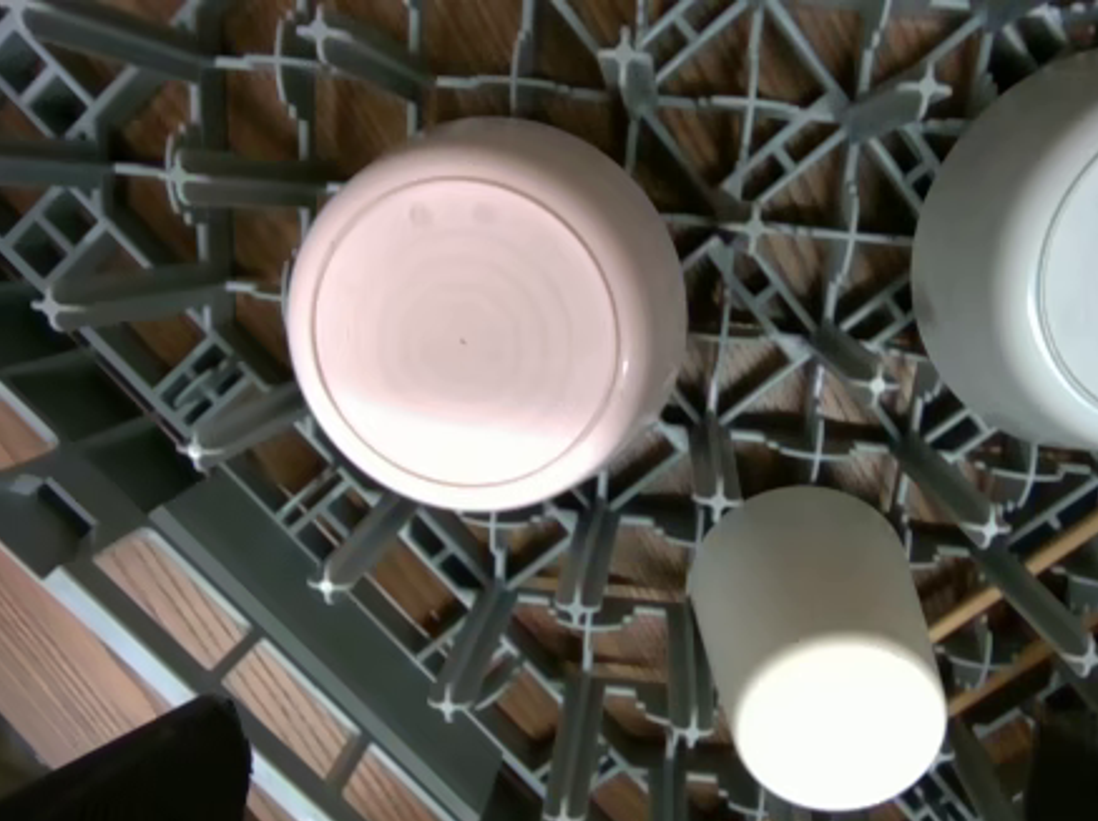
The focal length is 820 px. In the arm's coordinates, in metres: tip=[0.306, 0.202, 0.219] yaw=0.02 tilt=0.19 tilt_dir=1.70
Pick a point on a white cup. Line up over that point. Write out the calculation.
White cup: pixel (815, 628)
Spot straight below the gripper: (648, 438)
Offset right in the image ~ 0.044 m
Offset up in the image ~ -0.041 m
Image right, in the arm's axes = (cos(yaw), sin(yaw)) = (cos(0.02), sin(0.02)) = (1.000, 0.020)
Image up, in the arm's axes = (-sin(yaw), cos(yaw)) = (-0.020, 1.000)
Move = offset right * image right + offset up * image up = 0.044 * (1.000, 0.020) + (-0.041) * (-0.020, 1.000) = (0.045, -0.040) m
Target = tip + move = (0.306, 0.202) + (0.045, -0.040) = (0.351, 0.162) m
Length of the move = sqrt(0.045**2 + (-0.040)**2) = 0.060 m
Lined up already (within 0.02 m)? 0.060 >= 0.02, so no
